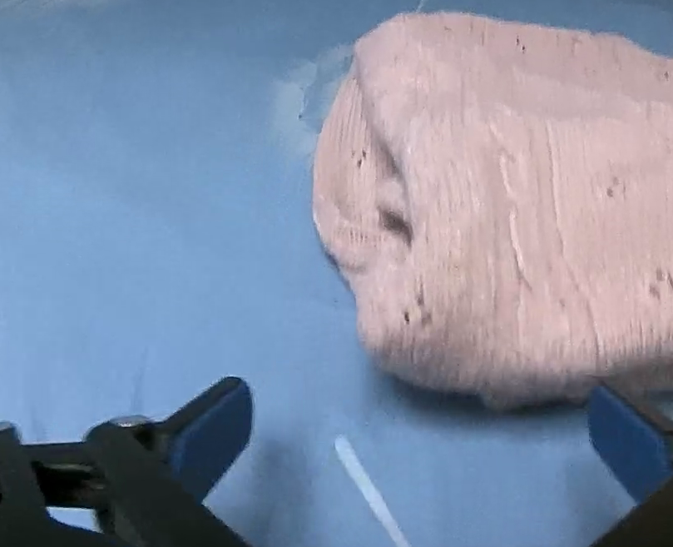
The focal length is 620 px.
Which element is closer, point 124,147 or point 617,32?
point 124,147

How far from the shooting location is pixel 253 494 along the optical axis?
177 millimetres

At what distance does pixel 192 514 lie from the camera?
7.6cm

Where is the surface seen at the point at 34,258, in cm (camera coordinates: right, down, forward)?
(-12.7, -0.5, 23.8)

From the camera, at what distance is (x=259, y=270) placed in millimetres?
235

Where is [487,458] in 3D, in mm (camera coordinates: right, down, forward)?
(46, 58, 184)

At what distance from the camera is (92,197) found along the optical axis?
26.2cm

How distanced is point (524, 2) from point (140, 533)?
42.6cm

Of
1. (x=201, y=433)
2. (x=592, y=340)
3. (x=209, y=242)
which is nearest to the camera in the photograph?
(x=201, y=433)

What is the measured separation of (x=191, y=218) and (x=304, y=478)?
122 mm

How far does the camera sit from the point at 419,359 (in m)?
0.161

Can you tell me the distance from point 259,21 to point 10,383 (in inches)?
10.64

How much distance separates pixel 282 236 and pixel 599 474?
14.8 centimetres

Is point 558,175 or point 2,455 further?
point 558,175

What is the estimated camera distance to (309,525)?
0.561 feet

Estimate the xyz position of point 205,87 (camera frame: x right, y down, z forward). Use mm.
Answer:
(-73, -98, 320)

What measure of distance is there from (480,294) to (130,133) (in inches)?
8.26

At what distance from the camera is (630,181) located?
0.191 m

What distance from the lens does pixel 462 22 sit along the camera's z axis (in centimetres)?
28.9

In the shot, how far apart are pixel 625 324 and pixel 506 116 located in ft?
0.285

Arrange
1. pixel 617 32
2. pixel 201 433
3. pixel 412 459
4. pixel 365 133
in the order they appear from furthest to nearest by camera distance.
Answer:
pixel 617 32 > pixel 365 133 > pixel 412 459 > pixel 201 433

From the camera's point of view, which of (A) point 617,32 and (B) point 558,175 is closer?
(B) point 558,175

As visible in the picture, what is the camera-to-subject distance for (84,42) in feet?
1.169
